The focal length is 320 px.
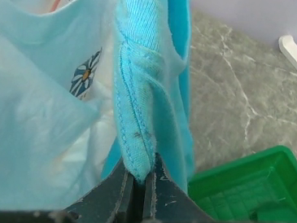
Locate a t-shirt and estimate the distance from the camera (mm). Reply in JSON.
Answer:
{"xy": [143, 85], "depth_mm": 109}

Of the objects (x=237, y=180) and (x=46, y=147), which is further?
(x=237, y=180)

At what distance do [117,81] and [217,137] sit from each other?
528 millimetres

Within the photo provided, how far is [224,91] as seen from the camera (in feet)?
2.198

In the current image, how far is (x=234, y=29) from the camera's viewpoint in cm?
76.7

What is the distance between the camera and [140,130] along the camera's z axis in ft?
0.357

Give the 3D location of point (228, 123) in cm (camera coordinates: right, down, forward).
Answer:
(15.9, 2.3, 63.0)

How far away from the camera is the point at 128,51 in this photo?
108 mm

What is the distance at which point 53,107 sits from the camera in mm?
309

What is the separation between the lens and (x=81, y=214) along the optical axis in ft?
0.248

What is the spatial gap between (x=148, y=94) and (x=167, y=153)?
42mm

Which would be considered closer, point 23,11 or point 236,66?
point 23,11

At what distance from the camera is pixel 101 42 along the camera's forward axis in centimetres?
48.7

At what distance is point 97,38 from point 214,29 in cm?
39.5

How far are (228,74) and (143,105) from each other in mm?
617

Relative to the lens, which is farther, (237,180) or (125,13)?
(237,180)

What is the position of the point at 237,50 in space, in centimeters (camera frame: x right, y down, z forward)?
(20.4, -14.0, 73.1)

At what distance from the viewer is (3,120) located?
244mm
